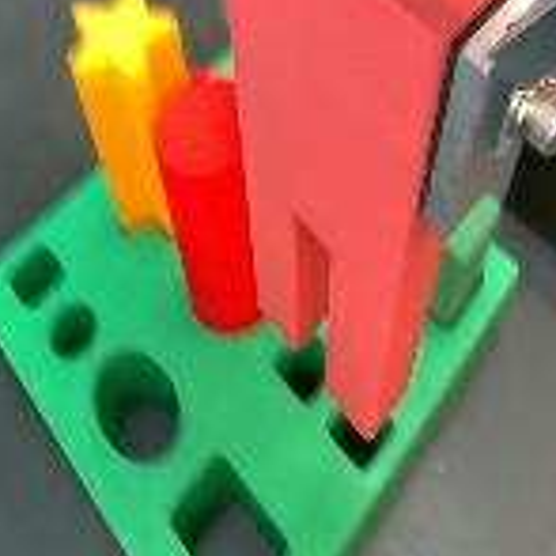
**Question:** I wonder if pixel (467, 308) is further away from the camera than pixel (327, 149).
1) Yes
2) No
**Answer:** 1

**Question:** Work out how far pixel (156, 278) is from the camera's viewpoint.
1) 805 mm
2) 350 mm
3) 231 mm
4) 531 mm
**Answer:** 2

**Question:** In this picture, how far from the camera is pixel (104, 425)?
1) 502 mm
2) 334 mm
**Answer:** 2

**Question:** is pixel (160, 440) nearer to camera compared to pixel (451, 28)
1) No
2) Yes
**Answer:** 1

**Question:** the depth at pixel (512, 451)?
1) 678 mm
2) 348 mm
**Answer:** 2

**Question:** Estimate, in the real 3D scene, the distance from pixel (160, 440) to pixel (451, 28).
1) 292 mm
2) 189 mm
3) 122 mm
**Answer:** 1

